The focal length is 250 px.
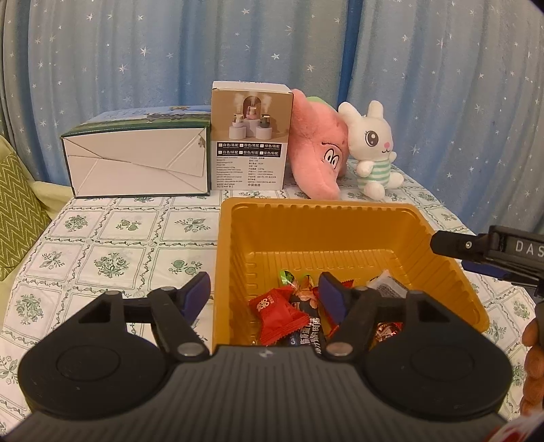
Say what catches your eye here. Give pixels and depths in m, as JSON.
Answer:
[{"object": "red snack packet", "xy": [277, 314], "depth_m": 0.216}]

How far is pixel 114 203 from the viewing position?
38.7 centimetres

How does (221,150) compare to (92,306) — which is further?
(221,150)

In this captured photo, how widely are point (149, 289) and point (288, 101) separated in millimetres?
345

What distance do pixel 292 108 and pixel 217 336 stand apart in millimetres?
377

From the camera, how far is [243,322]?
0.711 ft

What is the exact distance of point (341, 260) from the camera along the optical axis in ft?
1.06

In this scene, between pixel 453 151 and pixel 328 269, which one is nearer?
pixel 328 269

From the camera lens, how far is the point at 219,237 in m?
0.25

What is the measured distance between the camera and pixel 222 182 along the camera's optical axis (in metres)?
0.45

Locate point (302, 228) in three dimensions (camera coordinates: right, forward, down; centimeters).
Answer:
(4.6, 31.7, 1.7)

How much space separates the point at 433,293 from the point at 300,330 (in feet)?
0.59

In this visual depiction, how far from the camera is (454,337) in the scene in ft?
0.17

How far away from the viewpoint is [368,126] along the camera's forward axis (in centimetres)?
42.2

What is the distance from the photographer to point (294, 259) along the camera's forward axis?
1.052 ft

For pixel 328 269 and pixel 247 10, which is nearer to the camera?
pixel 328 269

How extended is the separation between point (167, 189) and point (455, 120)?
857mm

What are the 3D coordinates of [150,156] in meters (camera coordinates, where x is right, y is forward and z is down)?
(-0.189, 0.379, -0.096)
